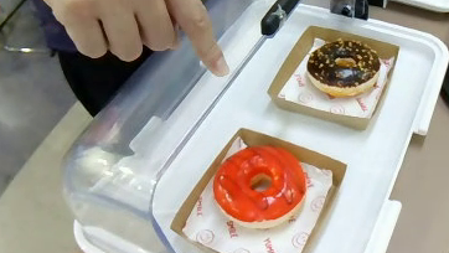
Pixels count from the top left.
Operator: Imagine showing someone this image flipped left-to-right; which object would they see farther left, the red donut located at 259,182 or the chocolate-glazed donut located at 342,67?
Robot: the chocolate-glazed donut
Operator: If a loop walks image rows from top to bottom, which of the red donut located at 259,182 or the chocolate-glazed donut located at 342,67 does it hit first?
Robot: the chocolate-glazed donut
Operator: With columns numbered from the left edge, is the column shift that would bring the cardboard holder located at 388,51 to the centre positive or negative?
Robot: negative
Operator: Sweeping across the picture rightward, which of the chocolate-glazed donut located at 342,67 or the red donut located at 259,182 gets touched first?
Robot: the red donut
